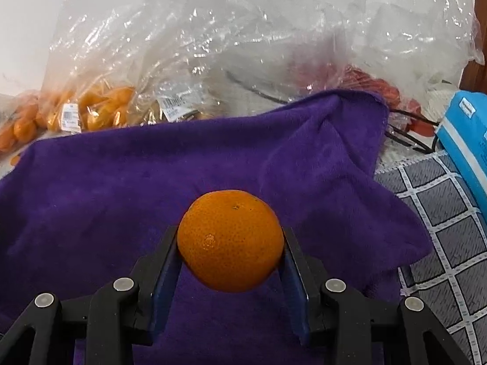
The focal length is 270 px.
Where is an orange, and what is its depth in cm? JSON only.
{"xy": [230, 235], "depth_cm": 9.3}
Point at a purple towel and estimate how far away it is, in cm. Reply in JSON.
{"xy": [83, 205], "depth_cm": 22.6}
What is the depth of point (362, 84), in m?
0.251
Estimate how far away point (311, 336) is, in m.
0.061
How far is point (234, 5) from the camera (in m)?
0.219
